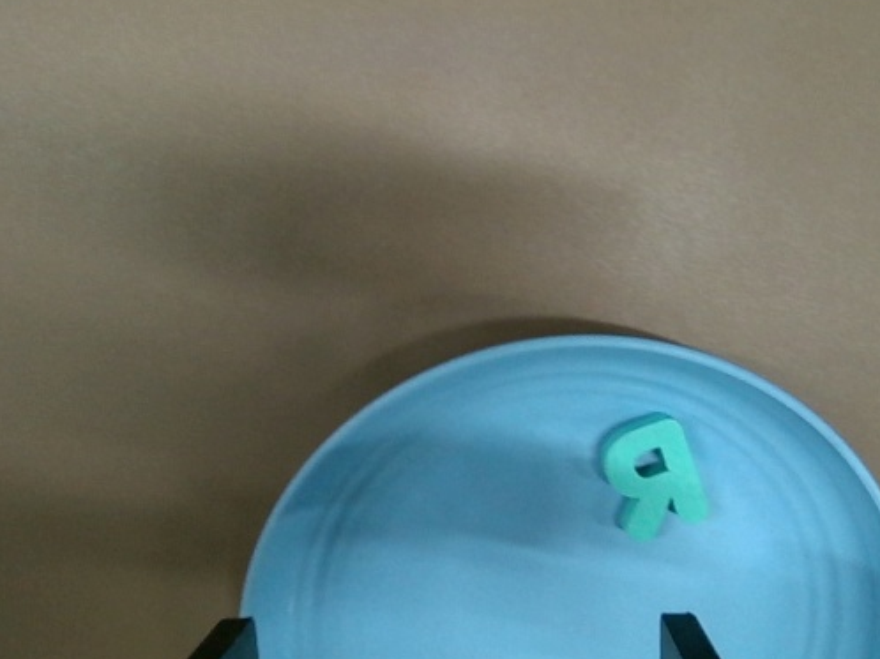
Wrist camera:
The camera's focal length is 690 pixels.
<question>how far r the fingers from the blue plate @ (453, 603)
A: 0.034 meters B: 0.022 meters C: 0.052 meters D: 0.081 meters</question>
<answer>C</answer>
